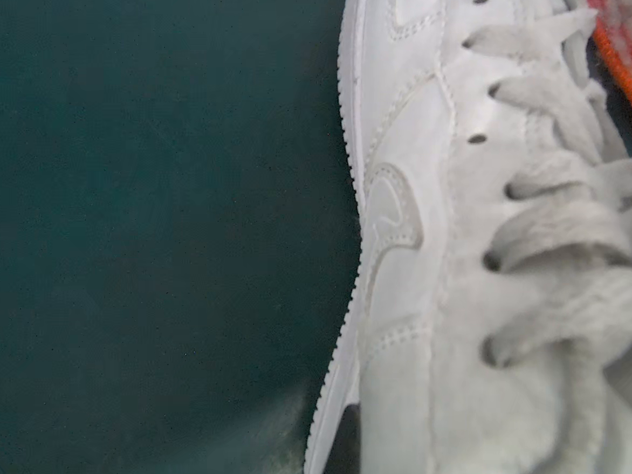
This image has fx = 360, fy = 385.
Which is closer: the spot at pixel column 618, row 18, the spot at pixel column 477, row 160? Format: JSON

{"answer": "spot at pixel column 477, row 160"}

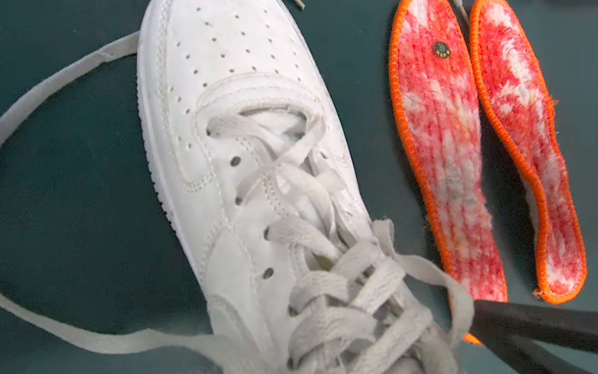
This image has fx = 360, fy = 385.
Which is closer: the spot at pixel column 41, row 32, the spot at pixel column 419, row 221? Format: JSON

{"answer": "spot at pixel column 41, row 32"}

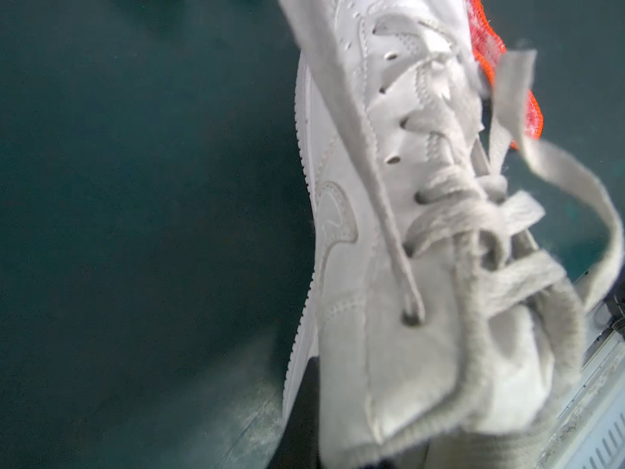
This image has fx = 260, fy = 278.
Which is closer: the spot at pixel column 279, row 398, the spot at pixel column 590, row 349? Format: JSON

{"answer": "spot at pixel column 279, row 398"}

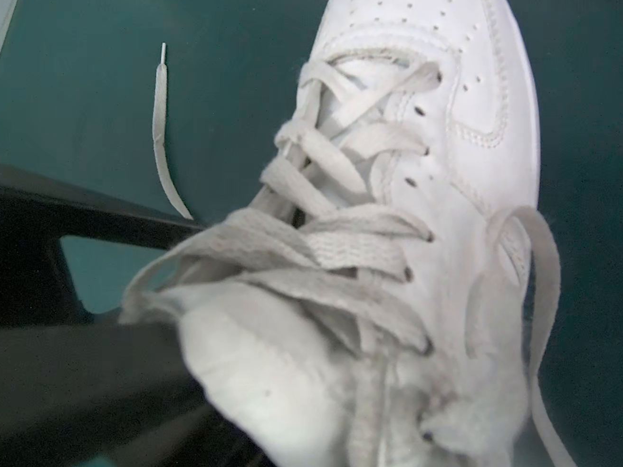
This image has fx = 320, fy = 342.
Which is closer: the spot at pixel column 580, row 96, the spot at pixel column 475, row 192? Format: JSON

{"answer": "spot at pixel column 475, row 192"}

